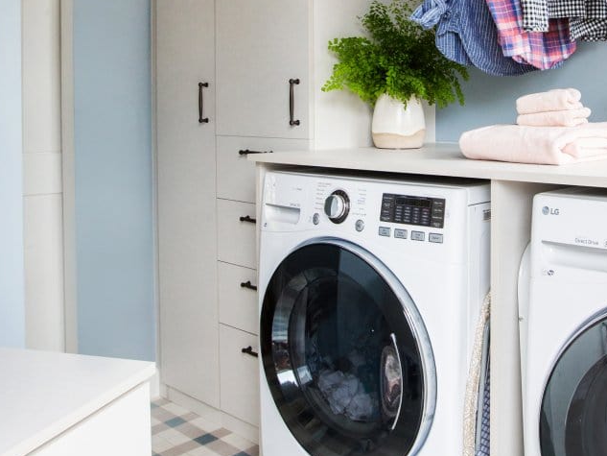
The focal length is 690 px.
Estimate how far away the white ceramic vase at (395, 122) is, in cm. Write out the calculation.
Opposite edges: (371, 122), (426, 122)
True span ≈ 17.3 cm
Span in the image = 426 − 371 = 55 px
Distance from the camera = focal length × true span / span in the image = 690 × 17.3 / 55 = 217.0 cm
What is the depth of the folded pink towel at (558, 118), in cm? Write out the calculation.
Opposite edges: (516, 122), (590, 115)
True span ≈ 17.4 cm
Span in the image = √((590 − 516)² + (122 − 115)²) = 74 px
Distance from the camera = focal length × true span / span in the image = 690 × 17.4 / 74 = 162.2 cm
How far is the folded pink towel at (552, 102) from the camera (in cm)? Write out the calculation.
Opposite edges: (515, 104), (581, 97)
True span ≈ 15.5 cm
Span in the image = √((581 − 515)² + (104 − 97)²) = 66 px
Distance from the camera = focal length × true span / span in the image = 690 × 15.5 / 66 = 162.0 cm
